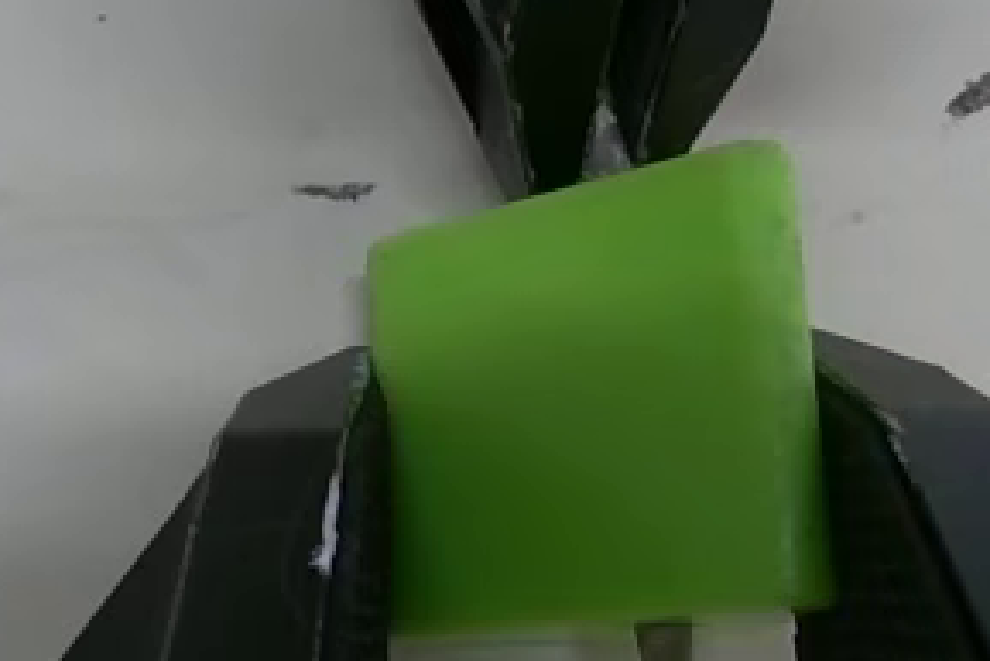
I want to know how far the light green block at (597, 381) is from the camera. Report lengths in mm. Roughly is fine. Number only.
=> 83
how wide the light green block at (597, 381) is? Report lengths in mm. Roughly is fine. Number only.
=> 27
